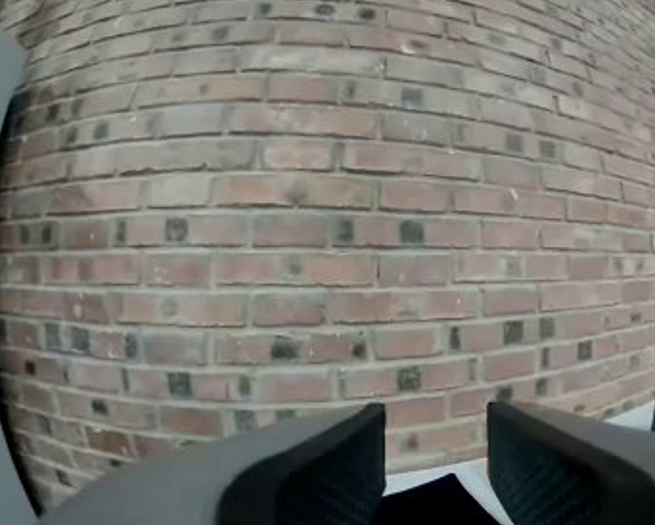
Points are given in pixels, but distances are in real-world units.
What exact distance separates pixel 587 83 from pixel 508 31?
8.80 inches

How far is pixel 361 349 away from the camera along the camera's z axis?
43.1cm

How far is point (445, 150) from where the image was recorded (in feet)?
1.421

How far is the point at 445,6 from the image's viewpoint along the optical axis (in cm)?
43.9

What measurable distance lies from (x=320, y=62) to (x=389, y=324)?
1.467 feet

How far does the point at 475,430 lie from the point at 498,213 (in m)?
0.388

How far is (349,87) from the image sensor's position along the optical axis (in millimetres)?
444

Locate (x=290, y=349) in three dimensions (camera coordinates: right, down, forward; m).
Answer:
(-0.059, 0.128, 0.438)

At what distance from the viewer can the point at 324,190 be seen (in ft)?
1.445

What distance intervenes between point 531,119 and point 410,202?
12.06 inches

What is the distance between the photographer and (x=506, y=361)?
1.358 ft

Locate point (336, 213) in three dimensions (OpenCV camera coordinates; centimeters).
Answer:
(1.1, -7.3, 44.0)

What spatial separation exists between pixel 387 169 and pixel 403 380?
1.095 ft

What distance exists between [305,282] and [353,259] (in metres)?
0.078

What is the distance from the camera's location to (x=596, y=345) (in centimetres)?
39.9

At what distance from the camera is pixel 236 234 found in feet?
1.467

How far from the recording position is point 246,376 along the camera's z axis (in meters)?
0.441

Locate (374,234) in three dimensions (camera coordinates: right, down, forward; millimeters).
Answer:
(69, -42, 434)
